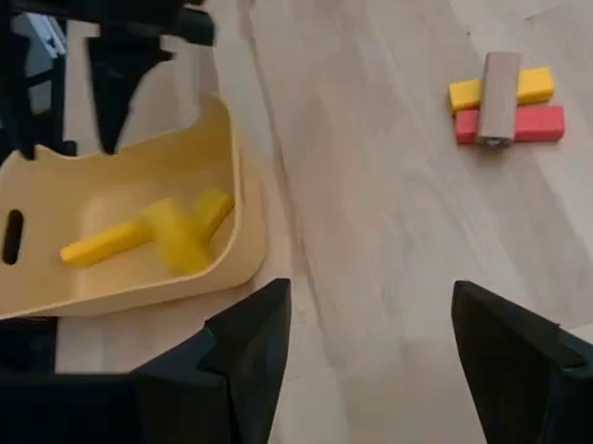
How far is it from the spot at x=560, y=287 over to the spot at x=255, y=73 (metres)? roughly 0.325 metres
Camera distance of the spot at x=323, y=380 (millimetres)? roughly 276 millimetres
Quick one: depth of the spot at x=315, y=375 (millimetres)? roughly 279 millimetres
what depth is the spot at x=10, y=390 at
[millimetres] roughly 39 millimetres
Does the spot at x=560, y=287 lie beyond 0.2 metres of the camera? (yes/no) yes
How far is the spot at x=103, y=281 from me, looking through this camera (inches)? roughly 14.1 inches
